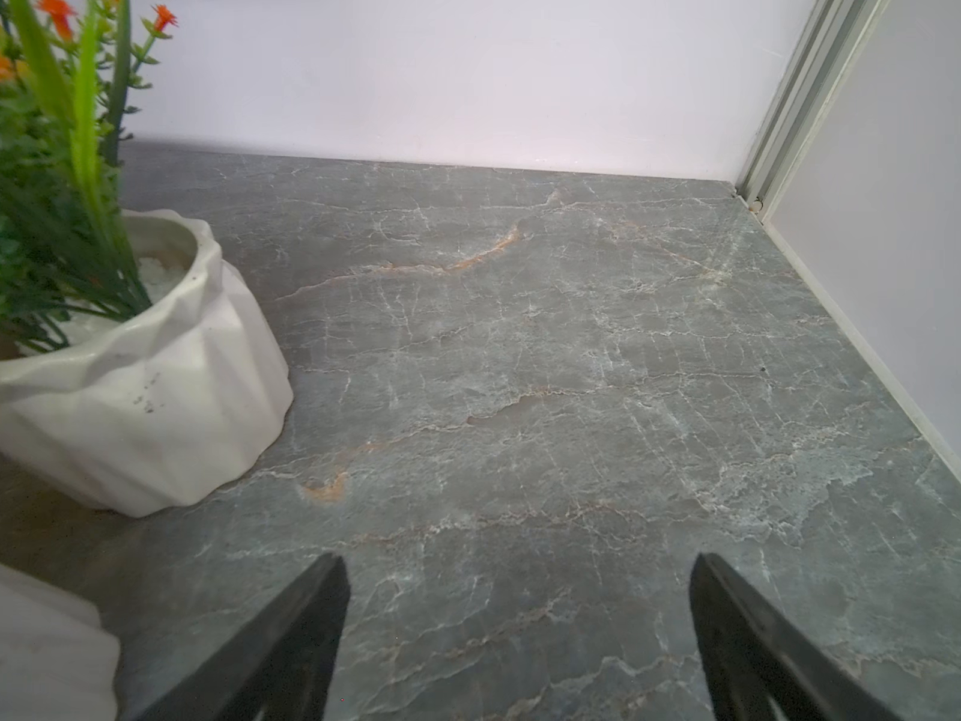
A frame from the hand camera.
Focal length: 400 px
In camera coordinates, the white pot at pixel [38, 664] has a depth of 105 millimetres.
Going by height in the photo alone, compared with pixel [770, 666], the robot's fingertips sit higher.
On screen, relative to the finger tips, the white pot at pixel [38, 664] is lower.
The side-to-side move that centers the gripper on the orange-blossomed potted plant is 125 millimetres left.
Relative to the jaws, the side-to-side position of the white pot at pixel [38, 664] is 125 millimetres left.
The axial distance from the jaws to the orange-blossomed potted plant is 45 millimetres.
